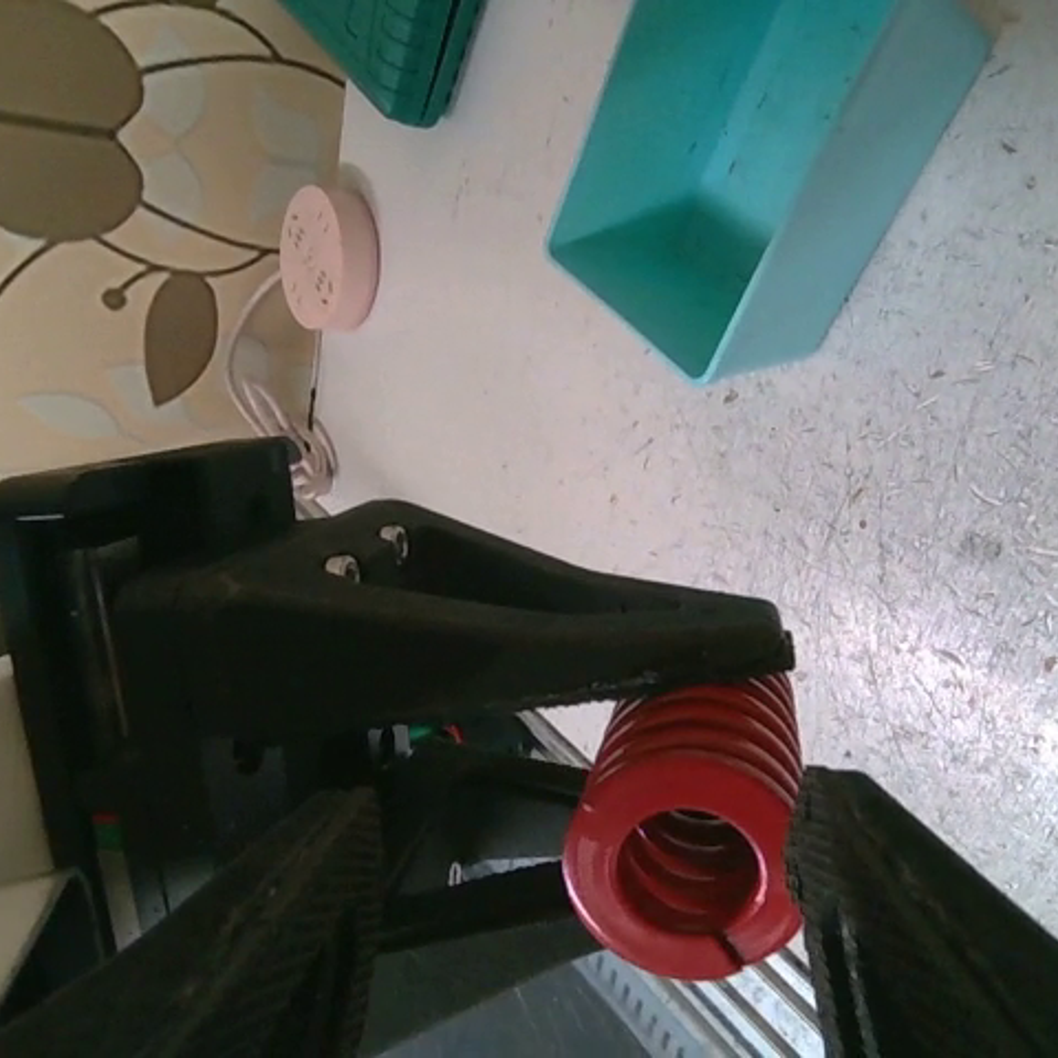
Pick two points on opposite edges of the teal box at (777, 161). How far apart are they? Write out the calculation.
Physical size ~ 12.2 cm
Endpoints: (613, 65), (887, 225)
Apparent size = sqrt((887 - 613)**2 + (225 - 65)**2) = 317 px
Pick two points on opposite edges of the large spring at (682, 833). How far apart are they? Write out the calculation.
Physical size ~ 3.7 cm
Endpoints: (682, 691), (682, 977)
Apparent size = 977 - 691 = 286 px
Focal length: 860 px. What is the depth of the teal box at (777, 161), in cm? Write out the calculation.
Distance = focal length * physical size / apparent size = 860 * 12.2 / 317 = 33.1 cm
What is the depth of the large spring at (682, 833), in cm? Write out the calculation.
Distance = focal length * physical size / apparent size = 860 * 3.7 / 286 = 11.1 cm
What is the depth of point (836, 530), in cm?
35.8
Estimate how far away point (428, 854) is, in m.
0.165
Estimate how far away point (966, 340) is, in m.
0.309
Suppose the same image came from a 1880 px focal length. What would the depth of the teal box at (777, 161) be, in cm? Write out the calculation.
Distance = focal length * physical size / apparent size = 1880 * 12.2 / 317 = 72.4 cm
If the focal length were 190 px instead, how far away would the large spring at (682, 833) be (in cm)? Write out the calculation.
Distance = focal length * physical size / apparent size = 190 * 3.7 / 286 = 2.5 cm
